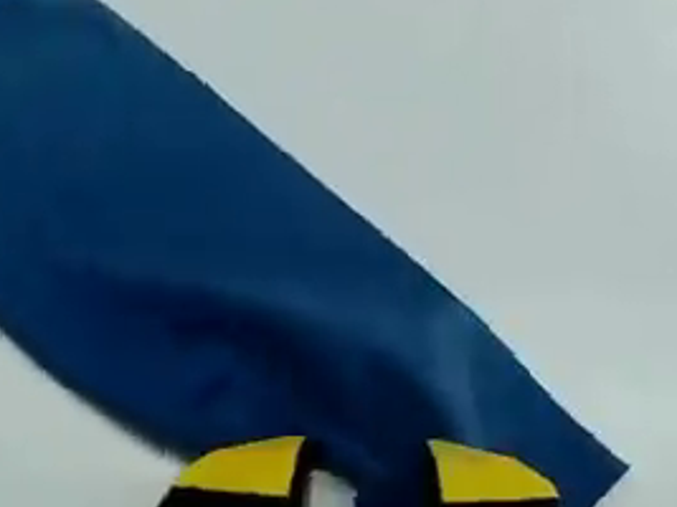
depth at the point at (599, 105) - 23.0 cm
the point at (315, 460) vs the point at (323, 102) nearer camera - The point at (315, 460)
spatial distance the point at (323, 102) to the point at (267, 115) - 2.4 cm
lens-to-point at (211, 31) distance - 23.4 cm
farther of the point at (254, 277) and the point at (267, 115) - The point at (267, 115)
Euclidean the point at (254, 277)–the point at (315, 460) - 5.5 cm
